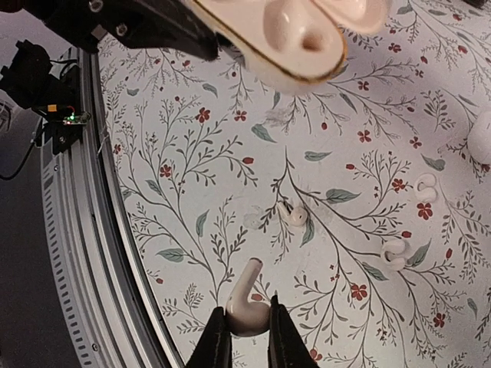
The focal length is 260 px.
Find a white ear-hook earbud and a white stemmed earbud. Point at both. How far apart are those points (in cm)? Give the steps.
White ear-hook earbud: pixel (295, 218), depth ≈ 22.2 cm
White stemmed earbud: pixel (425, 193), depth ≈ 19.7 cm
Difference in the image plane ≈ 11.9 cm
Depth difference = 22.2 − 19.7 = 2.5 cm
Total distance = √(difference in the image plane² + depth difference²) = √(11.9² + 2.5²) = 12.2 cm
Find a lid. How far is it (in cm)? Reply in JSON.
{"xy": [362, 15], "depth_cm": 5.2}
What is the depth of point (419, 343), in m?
0.17
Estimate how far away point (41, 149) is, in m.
0.38
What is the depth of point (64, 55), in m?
0.47
